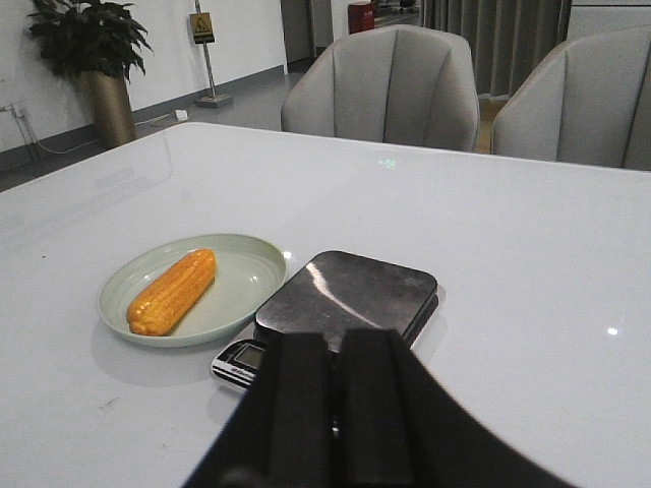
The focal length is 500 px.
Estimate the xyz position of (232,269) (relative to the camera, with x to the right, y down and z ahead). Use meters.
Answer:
(-0.106, 0.044, 0.586)

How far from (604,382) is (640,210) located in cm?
34.7

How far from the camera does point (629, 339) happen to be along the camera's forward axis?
17.76 inches

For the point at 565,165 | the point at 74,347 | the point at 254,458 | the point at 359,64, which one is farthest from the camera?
the point at 359,64

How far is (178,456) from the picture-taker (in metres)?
0.376

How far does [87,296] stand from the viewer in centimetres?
57.6

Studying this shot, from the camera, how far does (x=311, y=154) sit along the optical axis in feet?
3.121

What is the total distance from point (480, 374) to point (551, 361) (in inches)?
2.56

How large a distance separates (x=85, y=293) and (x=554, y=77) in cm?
96.3

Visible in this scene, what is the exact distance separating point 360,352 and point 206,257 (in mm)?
468

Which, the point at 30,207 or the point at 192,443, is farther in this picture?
the point at 30,207

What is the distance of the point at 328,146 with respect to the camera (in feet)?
3.215

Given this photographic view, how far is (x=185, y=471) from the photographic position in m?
0.365

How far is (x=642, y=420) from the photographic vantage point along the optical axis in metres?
0.374

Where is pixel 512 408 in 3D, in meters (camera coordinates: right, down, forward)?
(0.148, 0.137, 0.393)

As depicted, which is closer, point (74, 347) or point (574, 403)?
point (574, 403)

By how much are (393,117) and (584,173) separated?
1.863 ft

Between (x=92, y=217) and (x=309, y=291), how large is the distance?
448 millimetres

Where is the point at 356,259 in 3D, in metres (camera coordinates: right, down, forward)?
(0.036, 0.029, 0.528)

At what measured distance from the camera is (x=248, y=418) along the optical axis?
0.270ft

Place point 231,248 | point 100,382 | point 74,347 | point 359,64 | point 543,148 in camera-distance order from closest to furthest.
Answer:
point 100,382 → point 74,347 → point 231,248 → point 543,148 → point 359,64

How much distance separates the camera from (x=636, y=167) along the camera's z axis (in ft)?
3.345

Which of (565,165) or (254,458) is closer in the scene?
(254,458)
